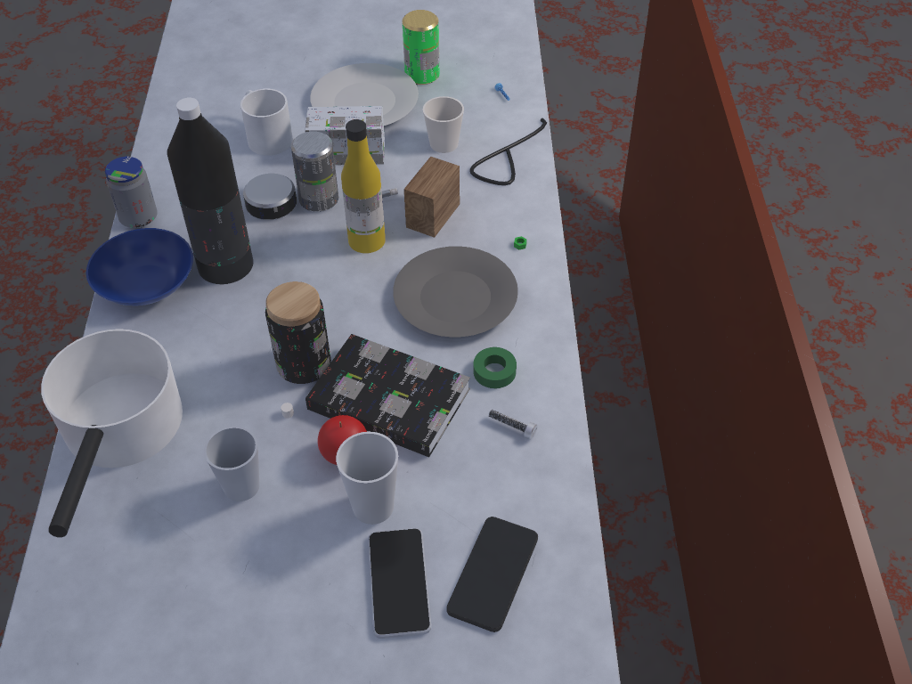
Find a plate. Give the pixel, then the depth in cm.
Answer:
[368, 89], 202.1 cm

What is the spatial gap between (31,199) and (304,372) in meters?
1.758

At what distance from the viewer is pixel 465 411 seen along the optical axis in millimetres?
1538

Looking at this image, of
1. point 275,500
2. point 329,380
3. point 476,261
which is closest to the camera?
point 275,500

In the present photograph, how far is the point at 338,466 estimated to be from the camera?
4.398 feet

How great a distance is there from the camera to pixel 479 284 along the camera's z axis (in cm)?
169.3

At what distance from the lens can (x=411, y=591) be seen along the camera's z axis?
134.6cm

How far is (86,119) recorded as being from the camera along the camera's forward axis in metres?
3.191

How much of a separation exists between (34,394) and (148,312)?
39.80 inches

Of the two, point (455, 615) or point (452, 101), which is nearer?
point (455, 615)

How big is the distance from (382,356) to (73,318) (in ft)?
4.561

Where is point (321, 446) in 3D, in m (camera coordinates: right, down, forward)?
(-0.178, 0.139, 1.446)

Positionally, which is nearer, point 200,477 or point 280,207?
point 200,477

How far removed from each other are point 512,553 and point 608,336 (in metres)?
1.314

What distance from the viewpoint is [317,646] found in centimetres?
130.9

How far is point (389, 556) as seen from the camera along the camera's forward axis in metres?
1.379

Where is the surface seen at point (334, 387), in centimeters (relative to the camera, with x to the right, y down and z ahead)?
(-17.1, 6.5, 153.4)

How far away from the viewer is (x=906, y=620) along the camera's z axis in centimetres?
214.1
